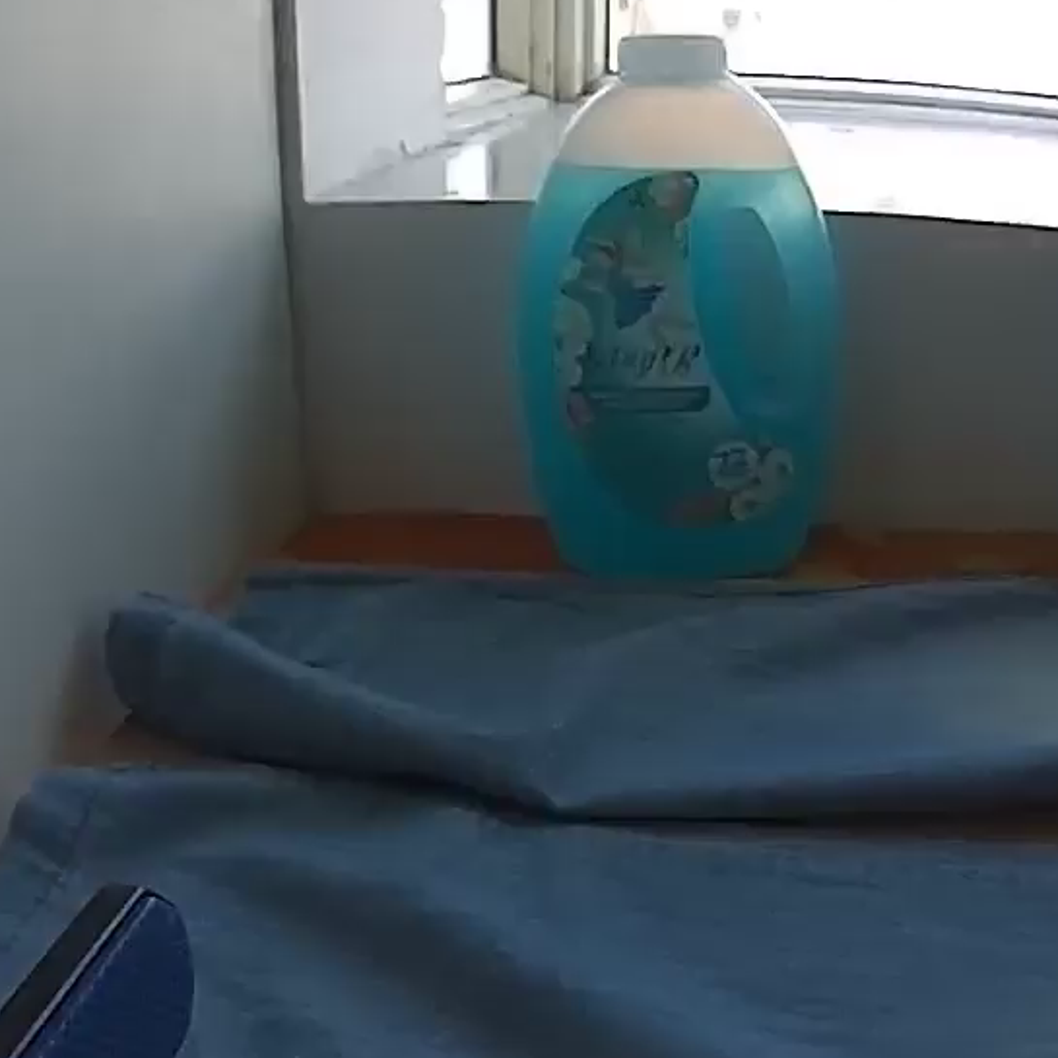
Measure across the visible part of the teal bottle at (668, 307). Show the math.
Physical span: about 16.5 cm
Edges: (517, 307), (835, 307)
Span in the image = 835 - 517 = 318 px
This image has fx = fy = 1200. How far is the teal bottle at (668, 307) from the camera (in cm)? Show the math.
Distance from the camera = focal length * physical span / span in the image = 1200 * 16.5 / 318 = 62.3 cm
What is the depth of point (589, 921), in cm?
37.8
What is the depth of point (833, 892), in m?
0.396
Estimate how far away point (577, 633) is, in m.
0.565
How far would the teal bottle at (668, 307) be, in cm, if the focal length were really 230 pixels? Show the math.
Distance from the camera = focal length * physical span / span in the image = 230 * 16.5 / 318 = 11.9 cm
